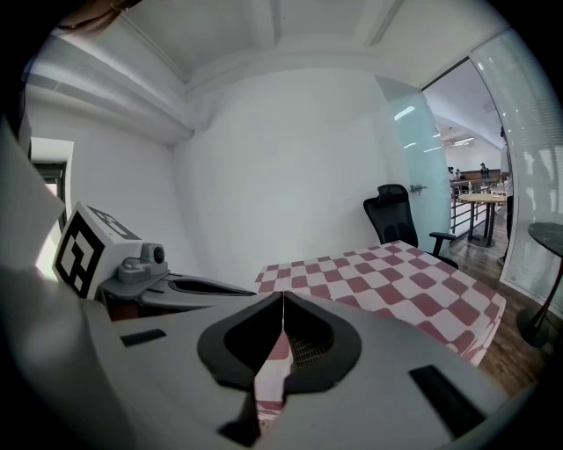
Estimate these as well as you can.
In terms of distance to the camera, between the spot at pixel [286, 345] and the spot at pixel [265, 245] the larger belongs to the spot at pixel [265, 245].
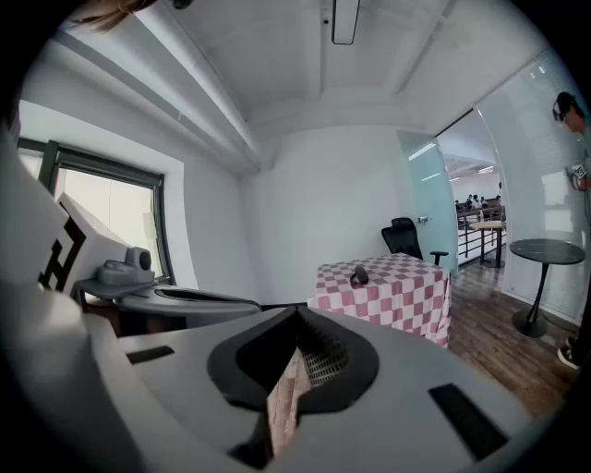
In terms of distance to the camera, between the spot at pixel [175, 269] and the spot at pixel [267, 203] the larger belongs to the spot at pixel [267, 203].
